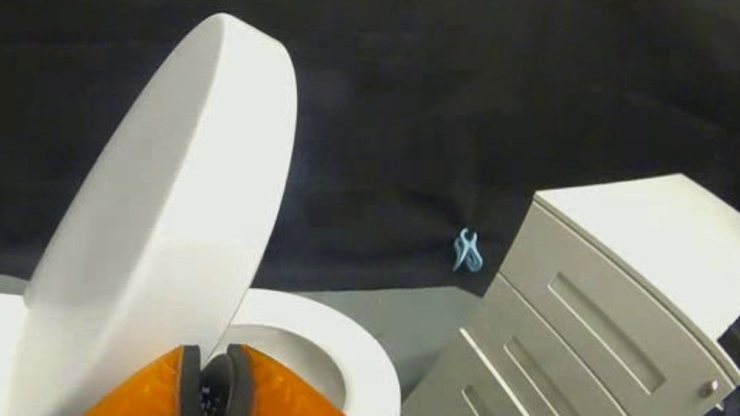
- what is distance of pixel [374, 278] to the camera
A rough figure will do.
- 150 centimeters
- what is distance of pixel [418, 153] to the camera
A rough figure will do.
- 127 centimeters
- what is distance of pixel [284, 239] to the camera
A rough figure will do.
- 130 centimeters
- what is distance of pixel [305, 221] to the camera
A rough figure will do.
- 127 centimeters
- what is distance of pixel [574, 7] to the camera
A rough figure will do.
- 111 centimeters
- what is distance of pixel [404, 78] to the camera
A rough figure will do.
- 110 centimeters
